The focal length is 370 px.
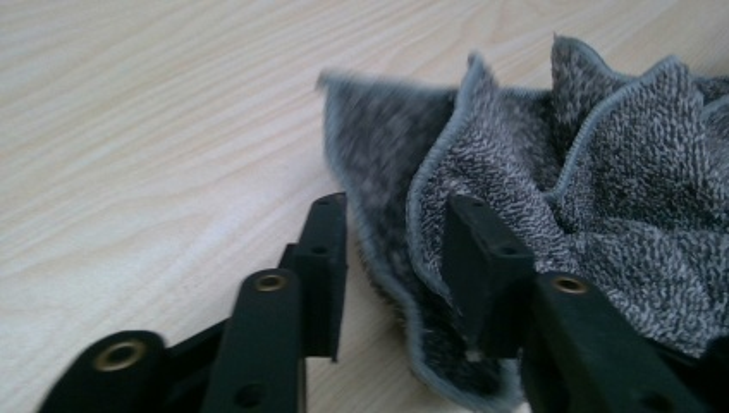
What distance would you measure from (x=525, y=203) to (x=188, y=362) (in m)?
0.132

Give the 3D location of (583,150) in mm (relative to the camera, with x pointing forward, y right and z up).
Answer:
(171, 101, 26)

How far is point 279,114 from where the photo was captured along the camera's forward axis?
190 millimetres

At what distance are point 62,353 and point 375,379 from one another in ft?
0.356

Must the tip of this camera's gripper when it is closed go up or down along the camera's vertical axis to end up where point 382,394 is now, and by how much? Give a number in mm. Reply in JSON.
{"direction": "down", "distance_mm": 59}

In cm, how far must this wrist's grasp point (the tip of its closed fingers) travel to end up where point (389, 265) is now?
1.7

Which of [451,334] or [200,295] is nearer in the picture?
[451,334]

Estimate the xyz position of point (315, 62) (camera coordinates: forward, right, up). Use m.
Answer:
(0.212, -0.028, 0.082)

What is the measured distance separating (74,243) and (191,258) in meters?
0.046

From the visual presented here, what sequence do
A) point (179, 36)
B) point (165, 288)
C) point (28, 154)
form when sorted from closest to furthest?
point (165, 288)
point (28, 154)
point (179, 36)

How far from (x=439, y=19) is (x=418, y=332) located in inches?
8.42

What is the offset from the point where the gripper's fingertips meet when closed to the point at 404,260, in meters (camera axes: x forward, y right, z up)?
(0.018, 0.005, -0.011)

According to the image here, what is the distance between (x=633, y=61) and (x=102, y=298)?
32.7 centimetres

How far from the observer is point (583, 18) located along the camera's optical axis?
0.878 ft

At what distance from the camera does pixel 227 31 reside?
0.711 ft

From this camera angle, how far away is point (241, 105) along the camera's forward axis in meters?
0.190

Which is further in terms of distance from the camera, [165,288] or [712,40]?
[712,40]

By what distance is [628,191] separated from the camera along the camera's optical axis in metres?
0.164

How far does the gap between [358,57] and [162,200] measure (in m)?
0.133

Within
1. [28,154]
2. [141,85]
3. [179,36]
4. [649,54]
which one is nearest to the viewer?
[28,154]

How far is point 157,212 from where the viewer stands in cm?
15.7

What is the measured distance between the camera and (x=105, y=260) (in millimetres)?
144

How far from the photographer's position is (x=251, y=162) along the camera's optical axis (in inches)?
6.85

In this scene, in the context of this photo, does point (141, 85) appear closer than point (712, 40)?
Yes

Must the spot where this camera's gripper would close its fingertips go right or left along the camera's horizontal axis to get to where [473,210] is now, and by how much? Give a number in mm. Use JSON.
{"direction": "right", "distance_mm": 18}

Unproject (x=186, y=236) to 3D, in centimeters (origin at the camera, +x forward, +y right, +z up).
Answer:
(15.3, -7.3, -1.2)

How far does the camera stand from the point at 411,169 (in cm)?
14.5
